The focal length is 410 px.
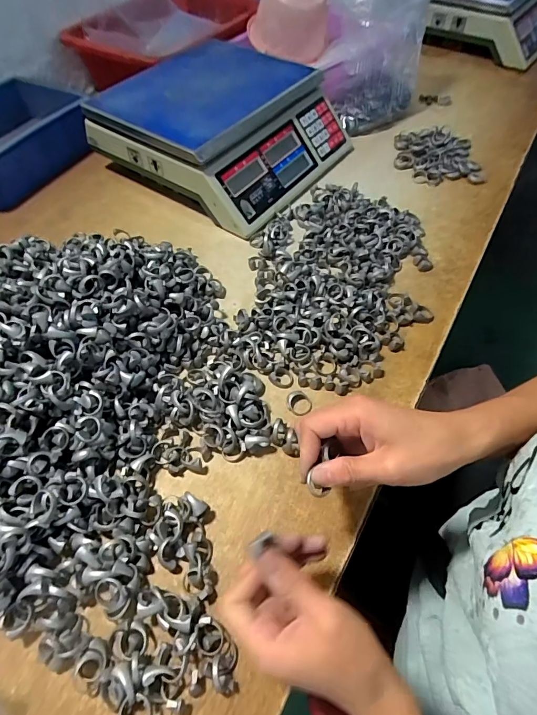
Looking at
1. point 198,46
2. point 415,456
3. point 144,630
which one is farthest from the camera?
point 198,46

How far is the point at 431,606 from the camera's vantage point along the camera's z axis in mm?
393

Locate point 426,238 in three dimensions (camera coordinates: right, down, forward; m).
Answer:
(0.214, -0.161, 0.553)

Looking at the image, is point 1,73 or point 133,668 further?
point 1,73

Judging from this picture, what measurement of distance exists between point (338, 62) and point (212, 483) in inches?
27.90

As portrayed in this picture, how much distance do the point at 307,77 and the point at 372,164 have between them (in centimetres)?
16.1

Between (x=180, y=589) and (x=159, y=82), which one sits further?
(x=159, y=82)

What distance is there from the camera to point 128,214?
0.602m

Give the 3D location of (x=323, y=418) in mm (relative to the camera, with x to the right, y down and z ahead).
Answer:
(37, 41, 277)

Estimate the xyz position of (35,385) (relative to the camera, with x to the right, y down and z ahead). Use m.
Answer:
(-0.202, 0.024, 0.356)

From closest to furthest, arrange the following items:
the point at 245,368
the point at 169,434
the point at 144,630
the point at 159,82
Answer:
the point at 144,630
the point at 169,434
the point at 245,368
the point at 159,82

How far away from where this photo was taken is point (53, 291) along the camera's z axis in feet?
1.365

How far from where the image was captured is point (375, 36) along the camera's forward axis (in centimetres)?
69.2

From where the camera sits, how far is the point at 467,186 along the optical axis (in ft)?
2.036

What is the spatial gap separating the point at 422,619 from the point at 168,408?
0.319 meters

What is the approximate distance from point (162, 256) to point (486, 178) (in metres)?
0.509

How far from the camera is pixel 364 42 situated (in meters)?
0.696

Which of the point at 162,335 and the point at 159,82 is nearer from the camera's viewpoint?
the point at 162,335

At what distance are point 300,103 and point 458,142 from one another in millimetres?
269

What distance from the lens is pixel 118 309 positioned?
410 millimetres

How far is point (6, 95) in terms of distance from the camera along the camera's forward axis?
0.668 metres

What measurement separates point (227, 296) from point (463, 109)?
59.5 centimetres

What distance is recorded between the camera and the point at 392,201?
58.7 cm
